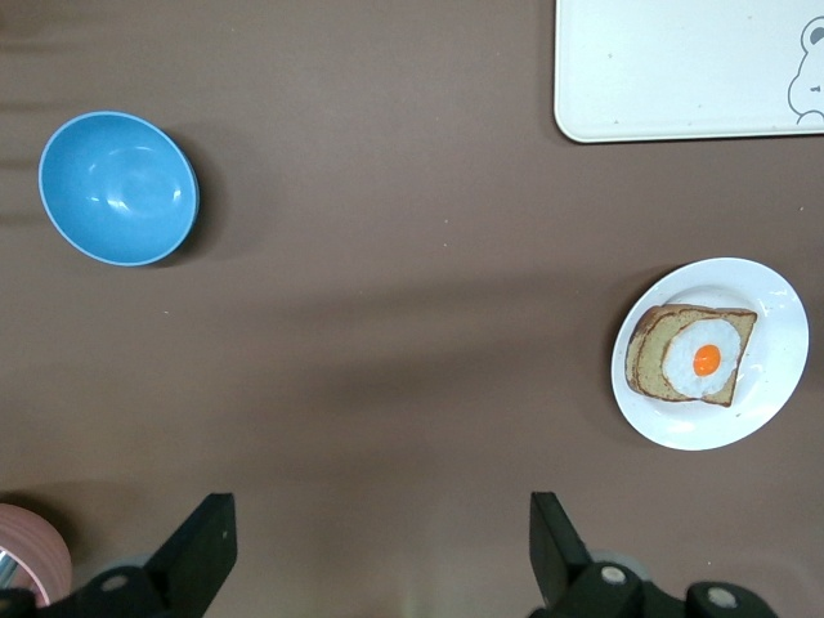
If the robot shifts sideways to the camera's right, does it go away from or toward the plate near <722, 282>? Toward.
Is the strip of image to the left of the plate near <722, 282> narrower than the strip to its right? No.
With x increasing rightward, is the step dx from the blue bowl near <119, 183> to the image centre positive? Yes.
